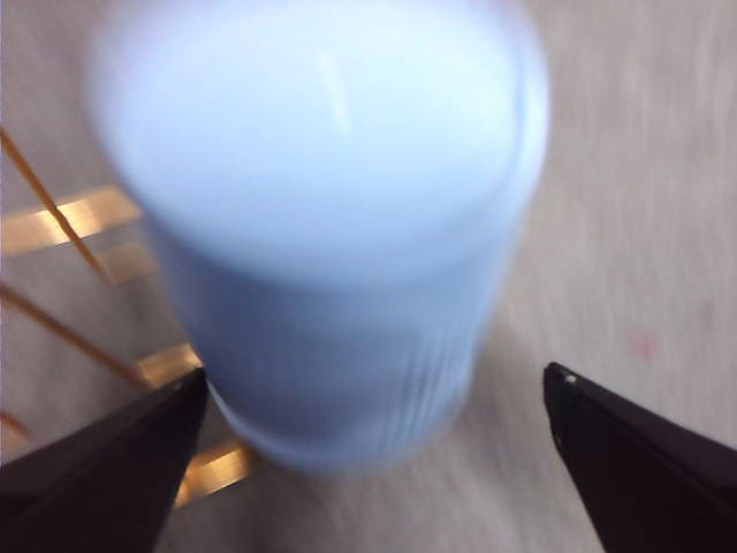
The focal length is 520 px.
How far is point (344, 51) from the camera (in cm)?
26.0
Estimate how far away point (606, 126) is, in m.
0.318
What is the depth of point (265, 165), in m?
0.220
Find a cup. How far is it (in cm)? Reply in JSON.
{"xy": [334, 229], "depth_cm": 21.8}
